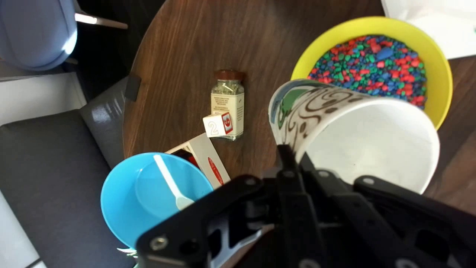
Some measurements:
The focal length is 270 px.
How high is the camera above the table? Approximately 41.9 cm.
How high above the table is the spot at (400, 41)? Approximately 3.7 cm.
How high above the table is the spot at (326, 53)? Approximately 3.4 cm.
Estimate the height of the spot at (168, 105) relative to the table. Approximately 0.0 cm.
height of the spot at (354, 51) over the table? Approximately 4.0 cm.
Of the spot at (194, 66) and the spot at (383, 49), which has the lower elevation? The spot at (194, 66).
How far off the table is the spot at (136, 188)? Approximately 7.9 cm.
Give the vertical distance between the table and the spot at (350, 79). Approximately 3.7 cm.
